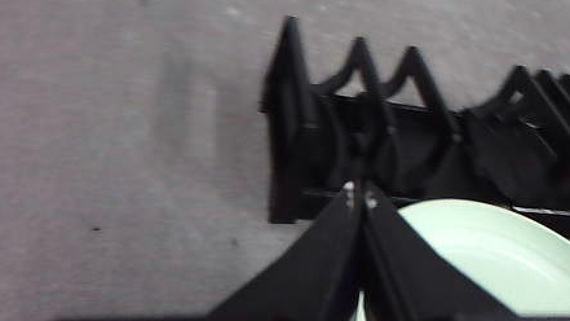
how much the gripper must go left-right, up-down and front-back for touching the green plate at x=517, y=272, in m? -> Right: 0.101 metres; down: 0.176 metres; forward: 0.210 metres.
